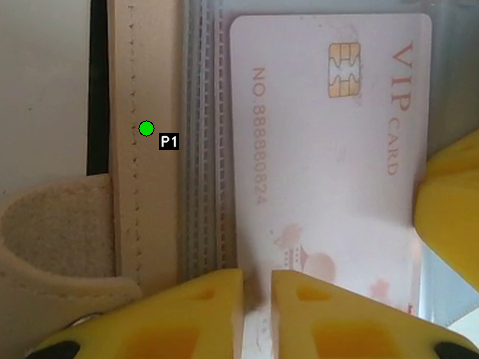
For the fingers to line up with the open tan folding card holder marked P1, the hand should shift 0.020 metres left.
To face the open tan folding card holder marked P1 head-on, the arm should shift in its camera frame up.
